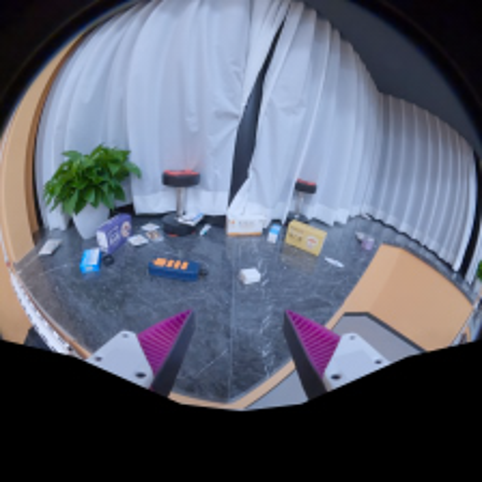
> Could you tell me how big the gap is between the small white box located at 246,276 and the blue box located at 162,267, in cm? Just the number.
13
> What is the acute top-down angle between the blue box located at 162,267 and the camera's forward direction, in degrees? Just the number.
83
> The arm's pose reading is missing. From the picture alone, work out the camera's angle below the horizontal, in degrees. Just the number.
27
